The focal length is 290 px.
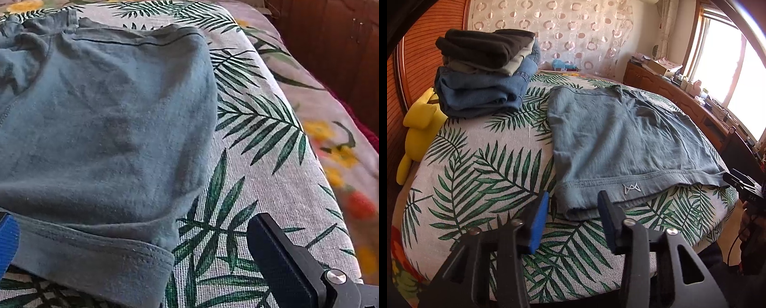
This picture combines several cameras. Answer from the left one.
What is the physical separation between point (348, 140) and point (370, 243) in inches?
9.33

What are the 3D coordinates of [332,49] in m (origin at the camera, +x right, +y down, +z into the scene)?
(0.784, -0.526, 1.388)

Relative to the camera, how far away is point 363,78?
1.21m

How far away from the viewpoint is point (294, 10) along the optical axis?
5.446 feet

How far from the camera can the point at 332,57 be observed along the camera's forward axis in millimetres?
1407

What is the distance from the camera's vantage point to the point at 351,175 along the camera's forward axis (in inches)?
18.59

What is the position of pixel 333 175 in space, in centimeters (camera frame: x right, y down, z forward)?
(25.5, 3.9, 48.0)

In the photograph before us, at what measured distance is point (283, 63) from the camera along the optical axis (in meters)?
0.81

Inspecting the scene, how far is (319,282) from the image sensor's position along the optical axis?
7.5 cm

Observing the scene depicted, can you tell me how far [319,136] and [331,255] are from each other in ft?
1.57

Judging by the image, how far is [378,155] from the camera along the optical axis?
50.9 cm

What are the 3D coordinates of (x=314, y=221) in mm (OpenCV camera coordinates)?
(70, 37, 152)

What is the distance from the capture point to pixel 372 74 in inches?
44.60

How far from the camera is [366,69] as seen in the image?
3.828ft

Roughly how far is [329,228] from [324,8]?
161.3 centimetres

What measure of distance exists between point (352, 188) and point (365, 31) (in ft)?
3.43

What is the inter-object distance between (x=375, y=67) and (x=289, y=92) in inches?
30.17
